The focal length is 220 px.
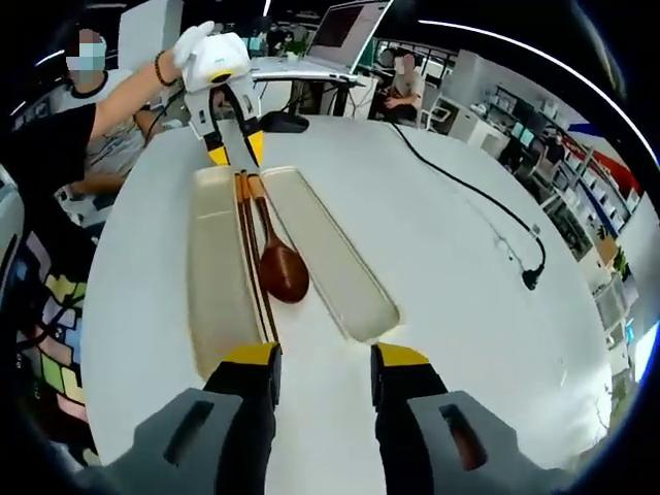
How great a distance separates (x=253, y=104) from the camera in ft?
0.723

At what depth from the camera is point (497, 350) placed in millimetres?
165

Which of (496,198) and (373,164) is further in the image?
(496,198)

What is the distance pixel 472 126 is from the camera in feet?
6.496

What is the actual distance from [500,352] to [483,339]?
35mm

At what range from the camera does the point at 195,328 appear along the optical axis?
14.0cm

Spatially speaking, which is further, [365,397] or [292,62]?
[292,62]

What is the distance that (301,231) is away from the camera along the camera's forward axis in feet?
0.721

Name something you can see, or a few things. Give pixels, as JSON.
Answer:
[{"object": "laptop", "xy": [345, 31]}]

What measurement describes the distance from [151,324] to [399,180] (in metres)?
0.368

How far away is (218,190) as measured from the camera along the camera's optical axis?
23.9cm

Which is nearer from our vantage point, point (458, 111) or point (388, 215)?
point (388, 215)

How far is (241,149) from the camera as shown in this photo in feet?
1.013

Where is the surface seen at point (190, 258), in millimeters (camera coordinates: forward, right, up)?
(176, -129, -11)

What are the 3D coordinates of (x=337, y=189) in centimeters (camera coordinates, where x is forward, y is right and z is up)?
(27.7, 1.4, 7.5)

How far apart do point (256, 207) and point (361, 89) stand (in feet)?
5.936

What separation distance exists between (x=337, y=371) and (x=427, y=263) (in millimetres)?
151

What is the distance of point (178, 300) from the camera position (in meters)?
0.149
